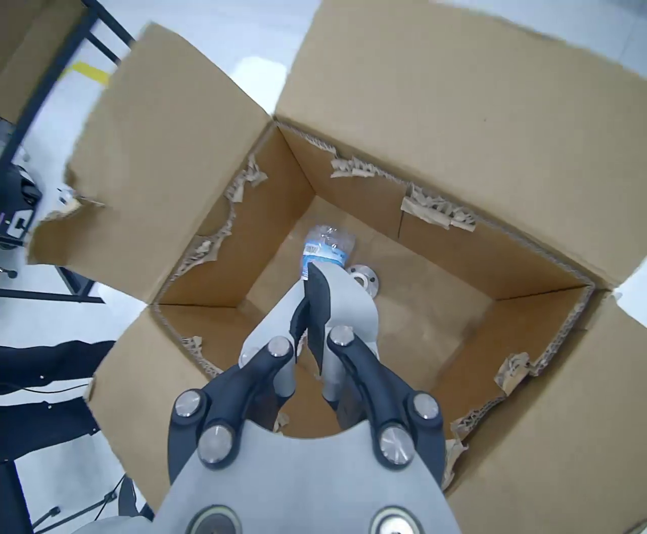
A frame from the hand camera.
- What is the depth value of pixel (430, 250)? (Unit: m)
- 0.292 m
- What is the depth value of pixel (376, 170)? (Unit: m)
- 0.209 m
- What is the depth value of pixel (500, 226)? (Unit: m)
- 0.171 m
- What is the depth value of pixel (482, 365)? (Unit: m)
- 0.225 m
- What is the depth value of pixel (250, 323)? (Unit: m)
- 0.375 m
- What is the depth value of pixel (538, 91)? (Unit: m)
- 0.149 m
